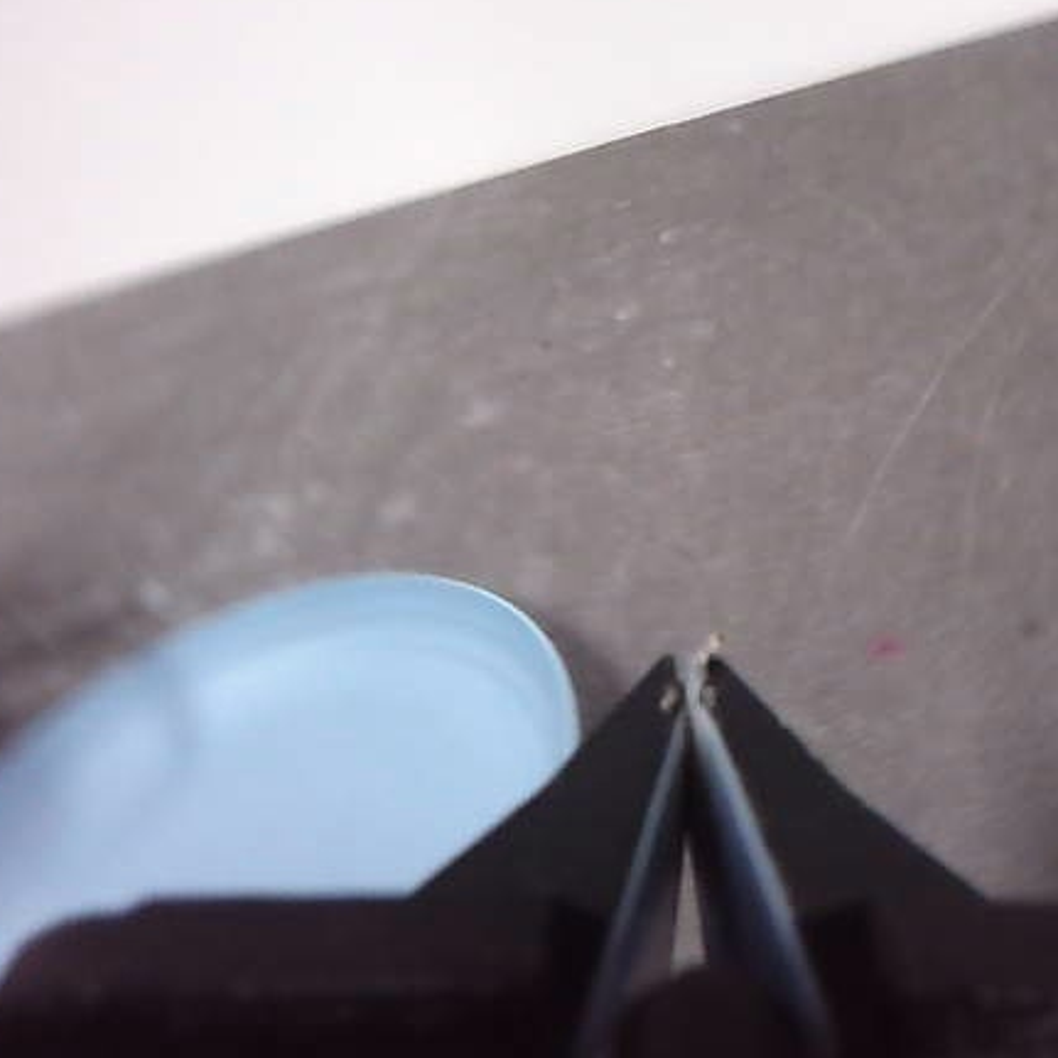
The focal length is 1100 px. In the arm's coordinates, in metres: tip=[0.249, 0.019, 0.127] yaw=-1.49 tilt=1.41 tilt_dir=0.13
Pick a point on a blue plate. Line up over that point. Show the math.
Blue plate: pixel (317, 742)
Going straight down, the gripper lands: below the image
Error right in the image ≈ -0.149 m
Error up in the image ≈ 0.140 m
Image right, in the arm's axes = (cos(yaw), sin(yaw)) = (cos(-1.49), sin(-1.49)) = (0.081, -0.997)
Image up, in the arm's axes = (-sin(yaw), cos(yaw)) = (0.997, 0.081)
Move = error right × image right + error up × image up = -0.149 × (0.081, -0.997) + 0.140 × (0.997, 0.081) = (0.128, 0.160) m
Goal = tip + move = (0.249, 0.019) + (0.128, 0.160) = (0.377, 0.179) m
Distance to move = √(0.128² + 0.160²) = 0.205 m
Lined up already (within 0.02 m)? 0.205 ≥ 0.02, so no
